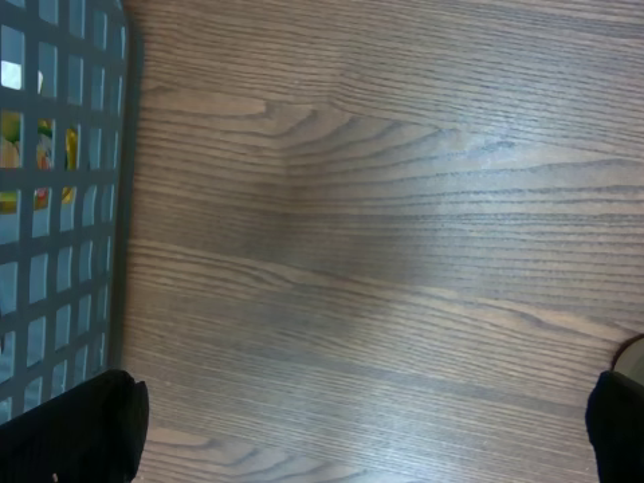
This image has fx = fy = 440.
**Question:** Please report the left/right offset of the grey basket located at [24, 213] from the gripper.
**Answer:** I'd say 6.4 in left.

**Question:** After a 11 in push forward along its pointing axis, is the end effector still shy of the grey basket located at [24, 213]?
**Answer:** no

